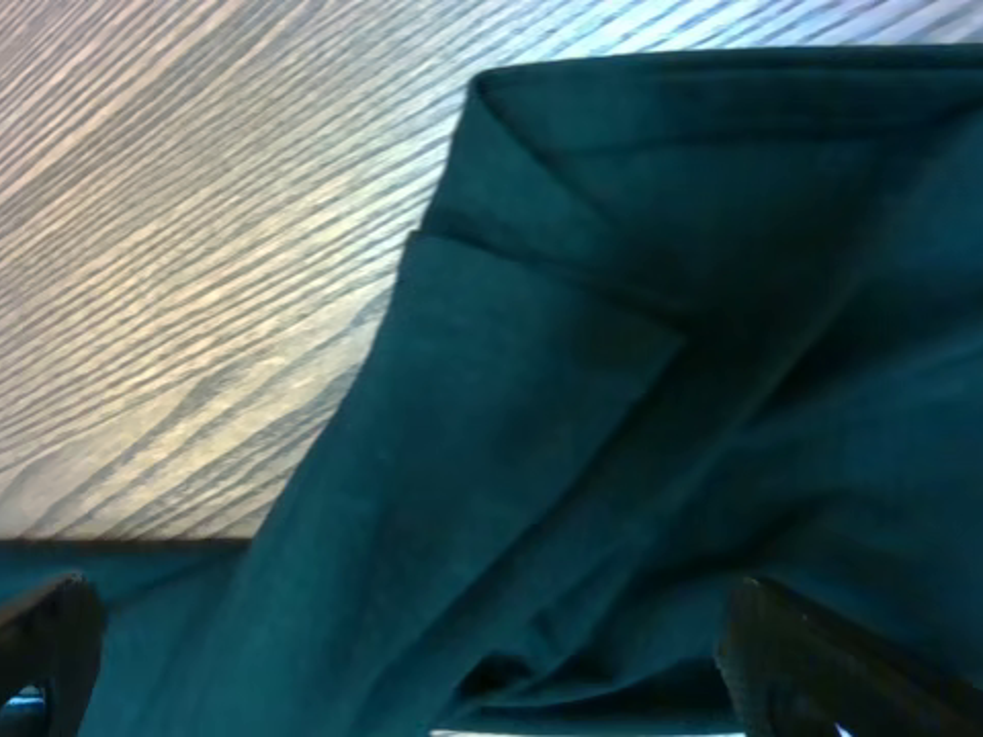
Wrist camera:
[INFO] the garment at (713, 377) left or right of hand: Right.
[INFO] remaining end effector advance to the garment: 0.079 metres.
